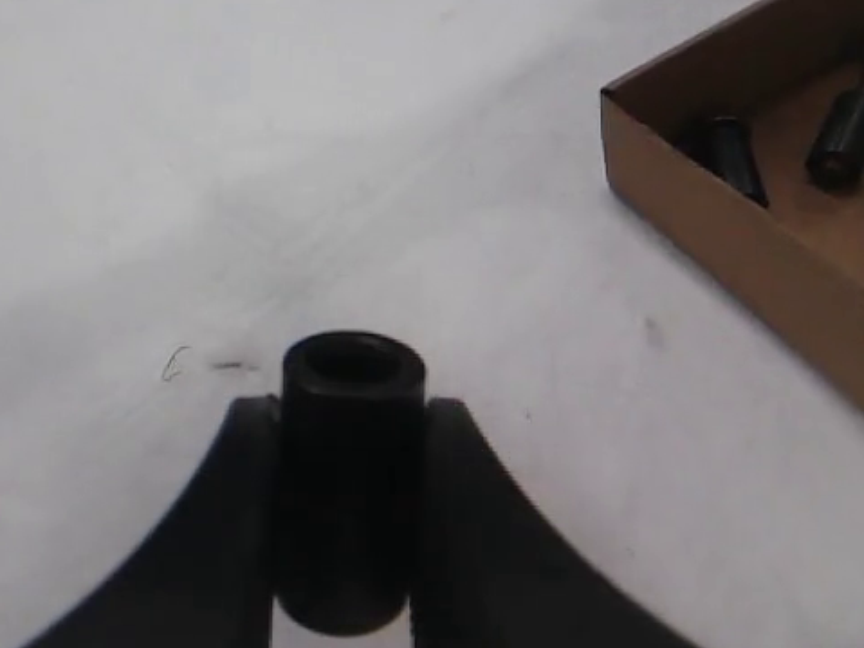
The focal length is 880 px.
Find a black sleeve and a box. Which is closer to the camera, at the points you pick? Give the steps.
Black sleeve: pixel (349, 482), depth ≈ 10.2 cm
Box: pixel (744, 219), depth ≈ 27.3 cm
Comparison: 10.2 < 27.3
Answer: black sleeve
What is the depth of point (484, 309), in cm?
32.3
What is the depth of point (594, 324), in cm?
30.9
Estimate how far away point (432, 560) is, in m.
0.09
